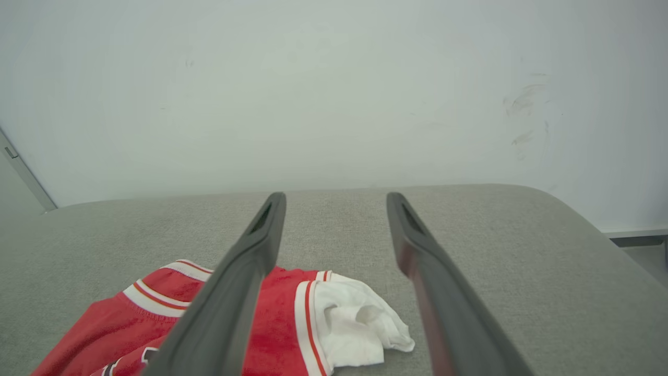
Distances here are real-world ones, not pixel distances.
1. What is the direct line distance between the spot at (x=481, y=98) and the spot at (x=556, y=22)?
Best guess: 0.192 m.
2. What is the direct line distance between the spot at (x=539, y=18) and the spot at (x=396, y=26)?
Best guess: 0.283 m.
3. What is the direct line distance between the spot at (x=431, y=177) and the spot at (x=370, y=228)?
Best guess: 0.353 m.
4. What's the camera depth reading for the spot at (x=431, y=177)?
0.652 m from the camera.
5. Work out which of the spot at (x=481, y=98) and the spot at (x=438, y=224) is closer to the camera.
The spot at (x=438, y=224), by the look of it.
